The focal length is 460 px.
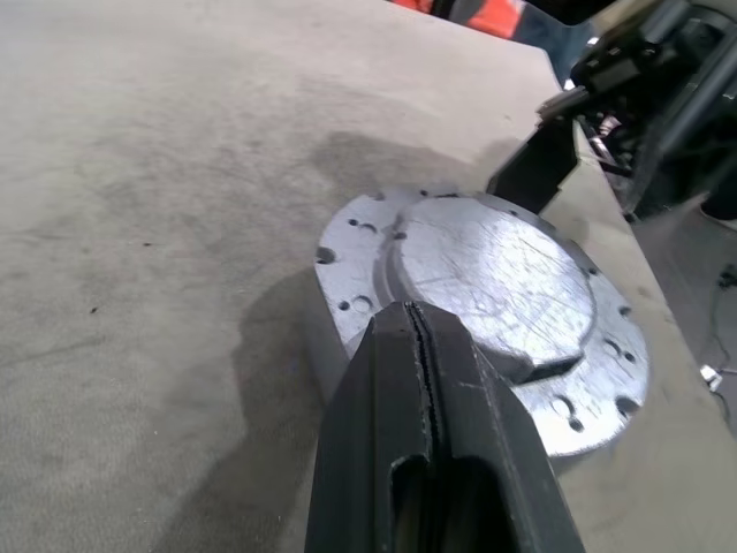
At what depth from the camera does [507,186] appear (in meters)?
0.198

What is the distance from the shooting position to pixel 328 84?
271 mm

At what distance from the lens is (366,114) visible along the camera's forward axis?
0.835 feet

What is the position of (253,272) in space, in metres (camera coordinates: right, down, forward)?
(-0.038, -0.003, 0.147)

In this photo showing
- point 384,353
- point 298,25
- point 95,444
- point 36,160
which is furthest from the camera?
point 298,25

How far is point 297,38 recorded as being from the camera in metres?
0.316

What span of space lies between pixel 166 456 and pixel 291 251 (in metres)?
0.079

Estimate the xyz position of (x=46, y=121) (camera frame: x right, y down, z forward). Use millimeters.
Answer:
(-130, -64, 177)

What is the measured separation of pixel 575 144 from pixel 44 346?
8.32 inches

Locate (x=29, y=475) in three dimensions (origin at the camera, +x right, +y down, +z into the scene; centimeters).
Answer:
(-7.0, 4.0, 9.1)

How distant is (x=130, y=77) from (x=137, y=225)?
114 millimetres

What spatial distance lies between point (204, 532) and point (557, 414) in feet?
0.263

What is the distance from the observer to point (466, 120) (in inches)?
11.31

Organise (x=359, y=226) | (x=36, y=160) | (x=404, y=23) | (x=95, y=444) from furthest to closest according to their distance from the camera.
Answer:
(x=404, y=23), (x=36, y=160), (x=359, y=226), (x=95, y=444)

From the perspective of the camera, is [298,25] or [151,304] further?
[298,25]

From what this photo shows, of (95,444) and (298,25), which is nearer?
(95,444)

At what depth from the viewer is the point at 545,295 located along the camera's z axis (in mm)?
118

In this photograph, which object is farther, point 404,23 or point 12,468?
point 404,23

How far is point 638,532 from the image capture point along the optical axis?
0.407 ft

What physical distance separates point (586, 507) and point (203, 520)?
102 mm

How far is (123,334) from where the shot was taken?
0.392 ft

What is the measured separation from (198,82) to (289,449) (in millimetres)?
202

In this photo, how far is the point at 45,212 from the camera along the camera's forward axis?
0.470 feet
